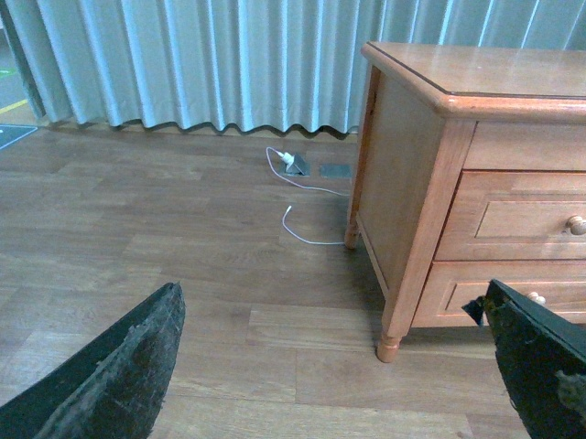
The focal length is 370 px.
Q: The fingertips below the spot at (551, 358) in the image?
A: No.
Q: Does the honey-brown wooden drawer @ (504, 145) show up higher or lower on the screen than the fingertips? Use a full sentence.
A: The honey-brown wooden drawer @ (504, 145) is higher in the photo.
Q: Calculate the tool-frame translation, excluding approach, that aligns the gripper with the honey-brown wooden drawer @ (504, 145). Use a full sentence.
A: It's 24.2 cm right and 6.7 cm down in the gripper's frame.
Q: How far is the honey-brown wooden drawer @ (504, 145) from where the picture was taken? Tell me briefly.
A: 43.2 cm or so.
